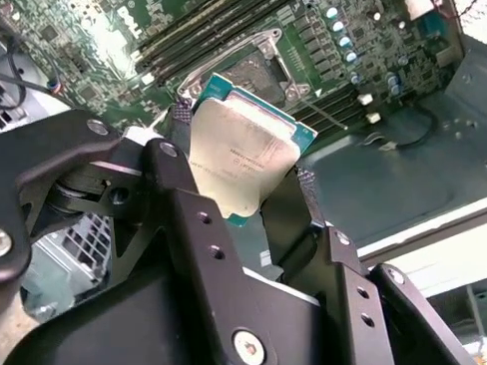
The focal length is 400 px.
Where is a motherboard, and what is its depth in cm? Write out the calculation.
Position in the image: (313, 28)
Edge pixels: (32, 42), (451, 42)
Size in the image = 451 - 32 = 419 px
Actual size ~ 34.6 cm
Distance = focal length * actual size / size in the image = 400 * 34.6 / 419 = 33.0 cm
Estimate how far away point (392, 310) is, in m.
0.105
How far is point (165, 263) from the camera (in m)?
0.081
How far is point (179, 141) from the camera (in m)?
0.124
